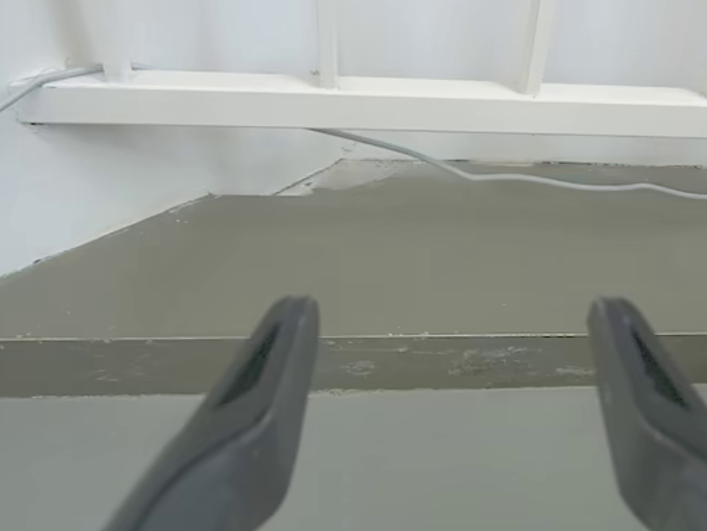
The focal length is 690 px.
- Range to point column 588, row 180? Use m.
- 0.893 meters
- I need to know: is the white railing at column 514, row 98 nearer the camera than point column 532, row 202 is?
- yes
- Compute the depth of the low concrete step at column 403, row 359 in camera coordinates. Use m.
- 0.670 meters
